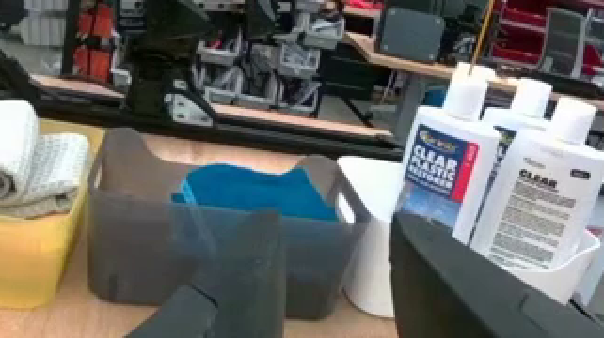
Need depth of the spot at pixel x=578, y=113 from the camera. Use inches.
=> Approximately 17.8 inches
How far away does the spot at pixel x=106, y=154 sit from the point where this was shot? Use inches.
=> Approximately 18.7 inches
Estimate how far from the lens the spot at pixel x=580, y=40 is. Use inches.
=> Approximately 156.0 inches
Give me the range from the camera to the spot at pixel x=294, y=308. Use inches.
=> Approximately 17.0 inches
